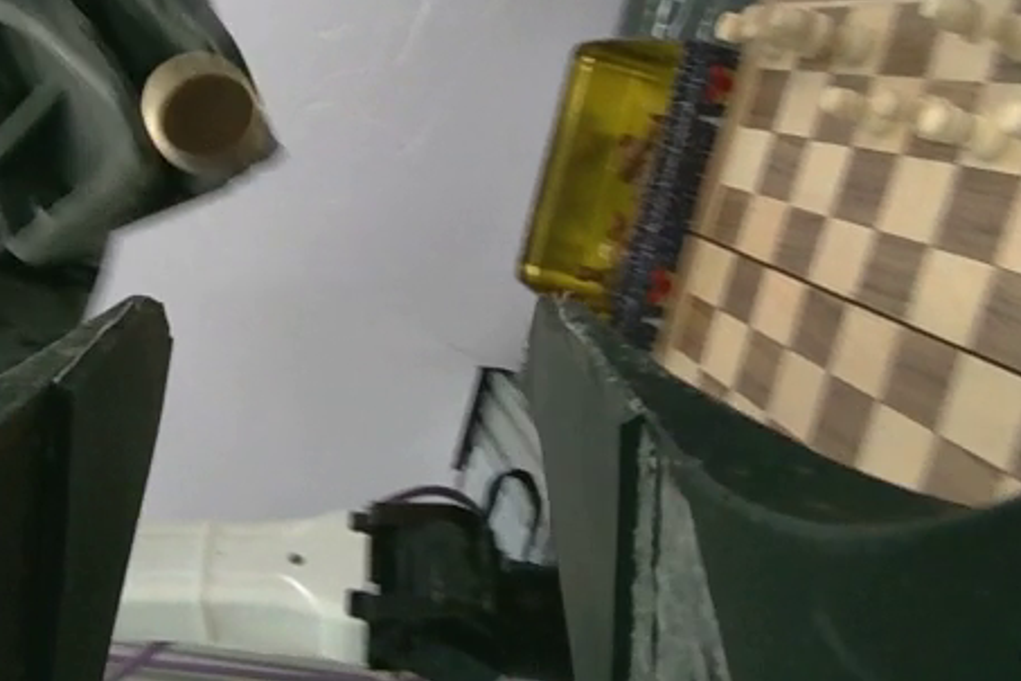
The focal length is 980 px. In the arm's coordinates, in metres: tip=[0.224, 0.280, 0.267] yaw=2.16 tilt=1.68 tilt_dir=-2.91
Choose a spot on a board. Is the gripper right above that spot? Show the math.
Board: at (940, 305)
Where the gripper would land: right of the picture
Error right in the picture ~ -0.039 m
Error up in the picture ~ 0.148 m
Picture right, in the arm's axes = (cos(yaw), sin(yaw)) = (cos(2.16), sin(2.16)) = (-0.556, 0.831)
Picture up, in the arm's axes = (-sin(yaw), cos(yaw)) = (-0.831, -0.556)
Move = error right * picture right + error up * picture up = -0.039 * (-0.556, 0.831) + 0.148 * (-0.831, -0.556) = (-0.101, -0.115) m
New position = tip + move = (0.224, 0.280) + (-0.101, -0.115) = (0.123, 0.165) m
Length of the move = sqrt((-0.101)**2 + (-0.115)**2) = 0.153 m
Lined up (within 0.02 m)? 0.153 >= 0.02, so no
